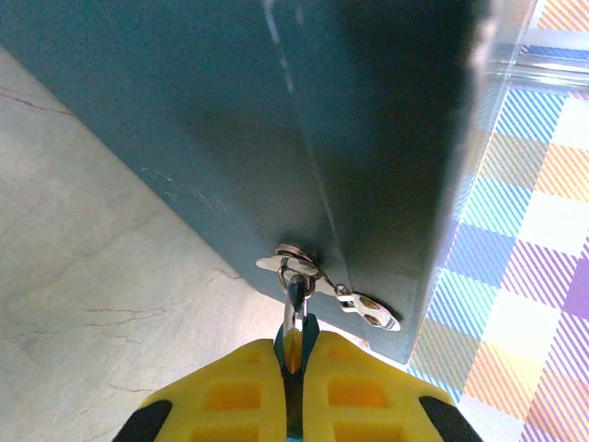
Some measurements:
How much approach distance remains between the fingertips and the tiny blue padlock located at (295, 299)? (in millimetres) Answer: 7 millimetres
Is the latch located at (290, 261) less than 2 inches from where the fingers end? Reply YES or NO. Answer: YES
